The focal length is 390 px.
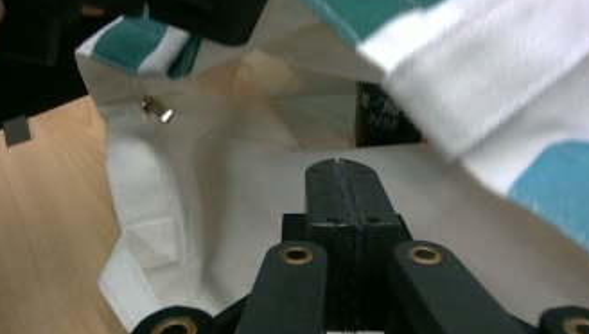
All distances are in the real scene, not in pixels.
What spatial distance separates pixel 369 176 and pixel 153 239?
0.466 feet

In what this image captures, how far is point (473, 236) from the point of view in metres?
0.194

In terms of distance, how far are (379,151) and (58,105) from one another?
1.269 feet

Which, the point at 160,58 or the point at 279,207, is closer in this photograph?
the point at 160,58

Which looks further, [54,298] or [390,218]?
[54,298]

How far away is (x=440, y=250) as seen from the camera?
2.84 inches

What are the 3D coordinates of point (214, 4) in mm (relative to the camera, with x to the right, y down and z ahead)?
(-29, -58, 140)

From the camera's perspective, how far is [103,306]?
0.233 meters

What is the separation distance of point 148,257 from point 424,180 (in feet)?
0.500

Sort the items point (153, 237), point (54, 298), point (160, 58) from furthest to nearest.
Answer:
1. point (54, 298)
2. point (153, 237)
3. point (160, 58)

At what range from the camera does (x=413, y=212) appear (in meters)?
0.204

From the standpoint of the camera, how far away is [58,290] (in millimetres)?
244

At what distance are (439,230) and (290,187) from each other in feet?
0.334

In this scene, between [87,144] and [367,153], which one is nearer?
[367,153]

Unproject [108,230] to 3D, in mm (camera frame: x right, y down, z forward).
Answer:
(-131, 45, 278)

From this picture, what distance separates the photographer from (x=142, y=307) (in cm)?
18.4

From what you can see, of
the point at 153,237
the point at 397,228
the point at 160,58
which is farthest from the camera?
the point at 153,237

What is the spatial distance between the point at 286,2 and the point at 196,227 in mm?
136

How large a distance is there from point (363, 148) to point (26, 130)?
1.115 ft

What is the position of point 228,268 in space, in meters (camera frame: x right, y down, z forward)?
(-0.039, 0.061, 0.235)

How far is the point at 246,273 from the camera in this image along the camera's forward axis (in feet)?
0.765

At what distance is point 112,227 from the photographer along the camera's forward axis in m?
0.280

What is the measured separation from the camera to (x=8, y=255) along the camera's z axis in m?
0.269
